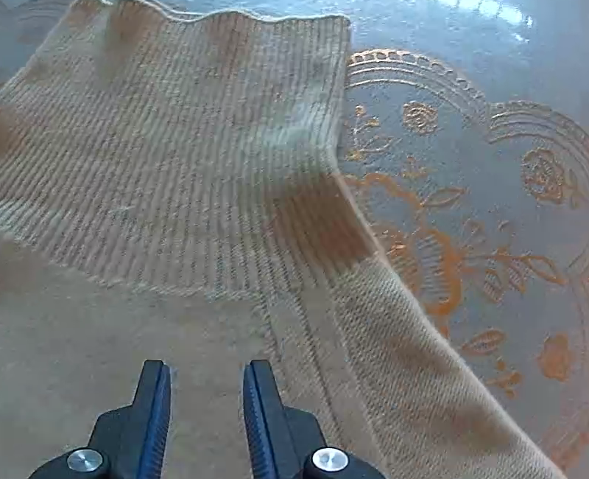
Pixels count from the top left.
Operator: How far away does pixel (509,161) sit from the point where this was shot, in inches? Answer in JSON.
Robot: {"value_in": 9.0}
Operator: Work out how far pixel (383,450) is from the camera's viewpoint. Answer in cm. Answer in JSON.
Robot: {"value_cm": 16.8}
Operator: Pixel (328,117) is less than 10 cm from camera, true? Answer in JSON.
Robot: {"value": false}
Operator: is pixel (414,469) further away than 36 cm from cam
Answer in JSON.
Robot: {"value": false}
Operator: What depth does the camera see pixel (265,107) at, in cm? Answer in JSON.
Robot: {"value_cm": 23.3}
